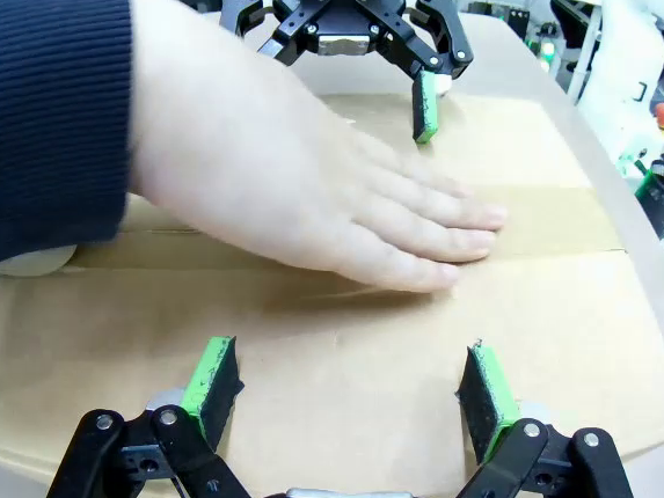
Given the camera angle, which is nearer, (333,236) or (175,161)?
(175,161)

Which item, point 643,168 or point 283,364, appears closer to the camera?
point 283,364

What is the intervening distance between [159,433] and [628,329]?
0.190 m

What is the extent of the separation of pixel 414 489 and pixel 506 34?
70.9 cm

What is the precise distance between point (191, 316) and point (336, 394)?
70 mm

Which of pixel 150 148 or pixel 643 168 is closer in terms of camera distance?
pixel 150 148

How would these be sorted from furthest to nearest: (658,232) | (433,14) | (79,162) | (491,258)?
(658,232) > (433,14) > (491,258) > (79,162)

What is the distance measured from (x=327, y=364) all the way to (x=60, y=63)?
0.133m

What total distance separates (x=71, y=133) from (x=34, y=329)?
13.2 cm

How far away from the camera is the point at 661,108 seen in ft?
1.905

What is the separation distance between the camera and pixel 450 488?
0.410 ft

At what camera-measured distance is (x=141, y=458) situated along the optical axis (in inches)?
3.55

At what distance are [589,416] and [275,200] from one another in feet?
0.472

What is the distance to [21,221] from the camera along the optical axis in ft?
0.291

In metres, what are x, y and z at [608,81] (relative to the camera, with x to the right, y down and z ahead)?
(0.418, -0.250, 0.502)

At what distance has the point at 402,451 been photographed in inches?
5.32

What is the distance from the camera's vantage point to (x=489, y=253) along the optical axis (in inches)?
7.37

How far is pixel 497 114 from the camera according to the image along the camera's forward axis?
0.261 meters

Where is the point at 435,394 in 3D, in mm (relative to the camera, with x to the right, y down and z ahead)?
(39, 55, 149)

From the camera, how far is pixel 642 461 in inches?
8.07

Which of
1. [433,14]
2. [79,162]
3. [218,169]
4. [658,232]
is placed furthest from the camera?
[658,232]

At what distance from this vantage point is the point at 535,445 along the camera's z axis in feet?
0.286

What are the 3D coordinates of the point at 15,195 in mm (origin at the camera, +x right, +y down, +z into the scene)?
(-78, -13, 83)
